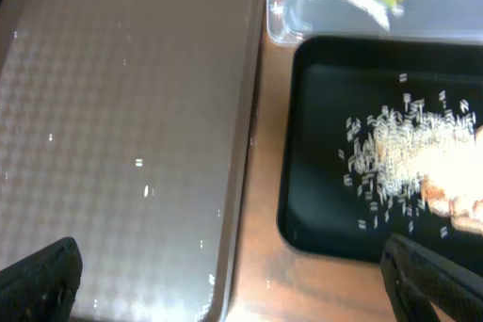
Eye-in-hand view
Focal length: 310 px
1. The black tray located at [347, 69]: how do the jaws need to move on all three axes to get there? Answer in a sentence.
Move the gripper 4.6in right, 0.8in up and 9.1in forward.
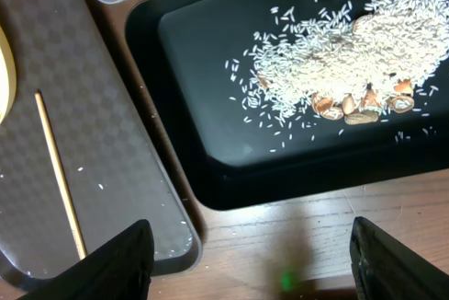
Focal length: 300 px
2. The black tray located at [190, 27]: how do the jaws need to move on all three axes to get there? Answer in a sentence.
Move the gripper 1.9in left, 2.0in up and 7.7in forward.
